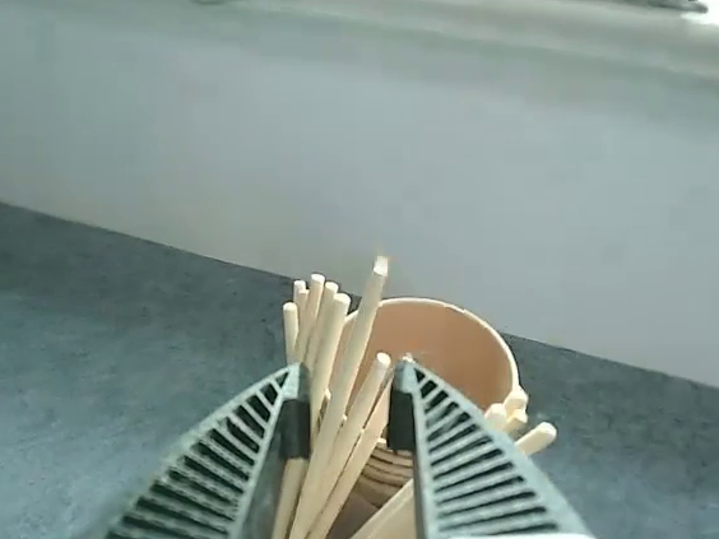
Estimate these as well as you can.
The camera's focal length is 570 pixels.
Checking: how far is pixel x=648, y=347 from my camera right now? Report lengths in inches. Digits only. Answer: 18.0
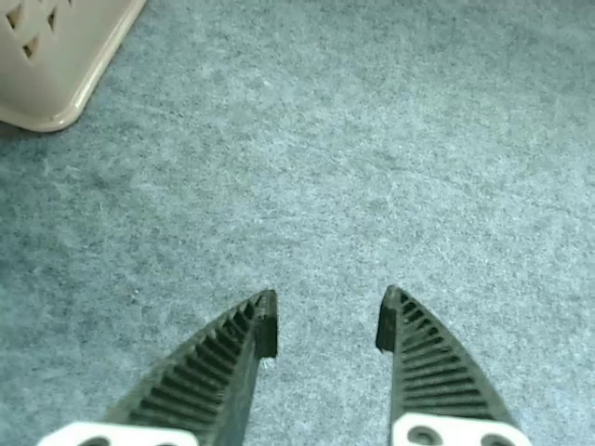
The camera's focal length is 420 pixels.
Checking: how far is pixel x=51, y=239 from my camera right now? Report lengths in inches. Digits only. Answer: 7.5
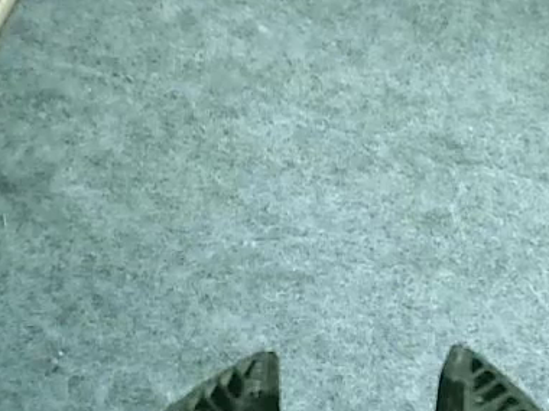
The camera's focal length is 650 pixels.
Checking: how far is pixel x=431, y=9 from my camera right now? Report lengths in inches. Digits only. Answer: 10.6
